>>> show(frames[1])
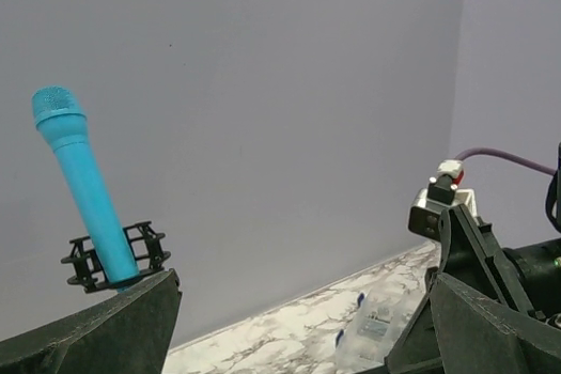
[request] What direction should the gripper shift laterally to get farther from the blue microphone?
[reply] Right
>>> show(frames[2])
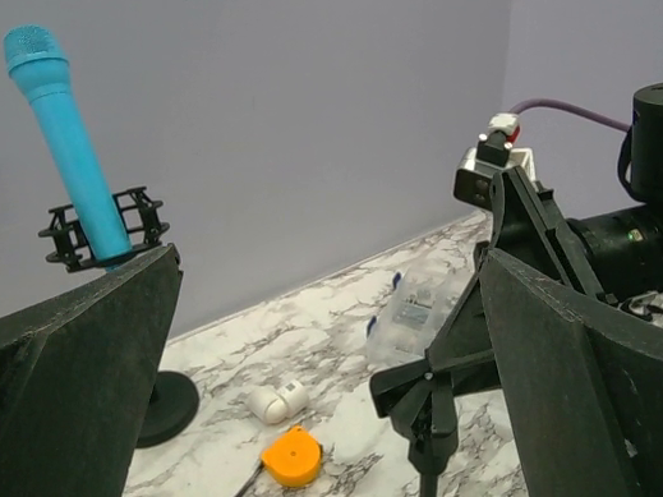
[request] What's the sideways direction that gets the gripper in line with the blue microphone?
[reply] Left
